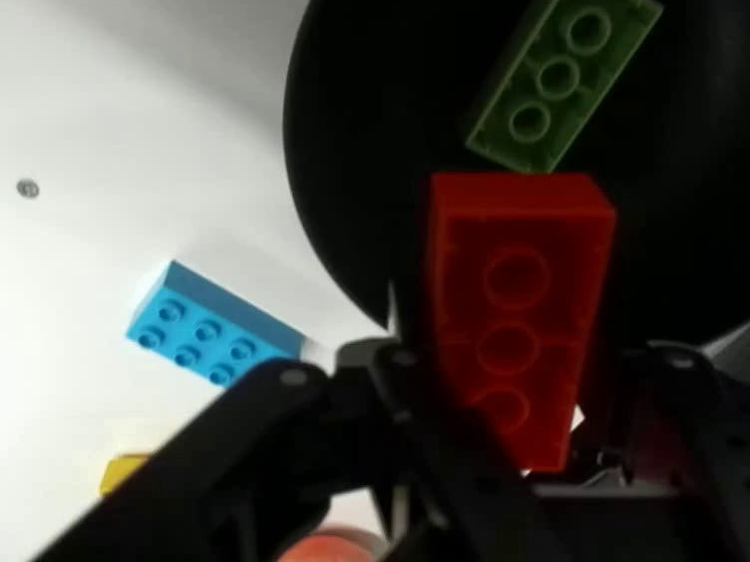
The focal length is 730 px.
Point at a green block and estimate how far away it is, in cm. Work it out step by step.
Location: (591, 17)
Opposite edges: (510, 42), (601, 99)
Span in the image = sqrt((601 - 510)^2 + (99 - 42)^2) = 107 px
True span ≈ 3.4 cm
Distance = focal length * true span / span in the image = 730 * 3.4 / 107 = 23.2 cm
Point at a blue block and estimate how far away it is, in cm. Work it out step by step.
Location: (201, 326)
Opposite edges: (196, 373), (240, 298)
Span in the image = sqrt((240 - 196)^2 + (373 - 298)^2) = 87 px
True span ≈ 3.7 cm
Distance = focal length * true span / span in the image = 730 * 3.7 / 87 = 31.0 cm
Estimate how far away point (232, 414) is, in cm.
10.8
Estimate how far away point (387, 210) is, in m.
0.253
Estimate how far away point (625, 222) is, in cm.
26.7
